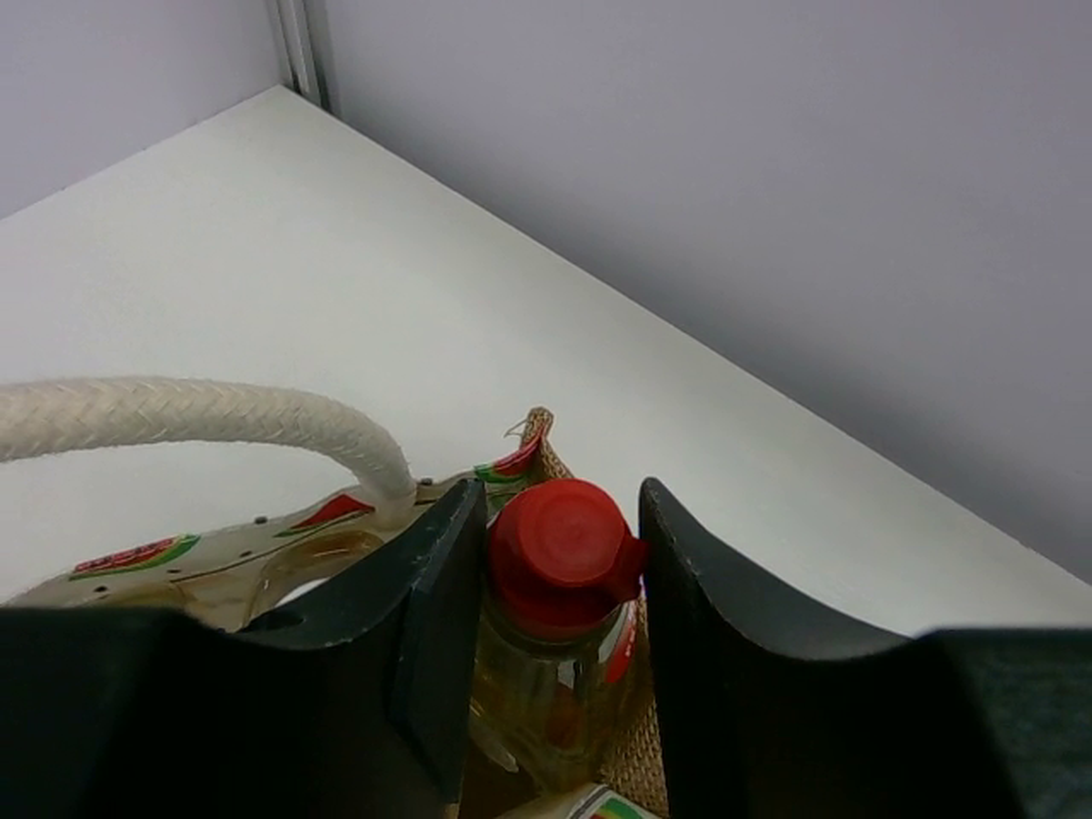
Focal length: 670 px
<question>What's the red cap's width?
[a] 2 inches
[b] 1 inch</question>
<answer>[b] 1 inch</answer>
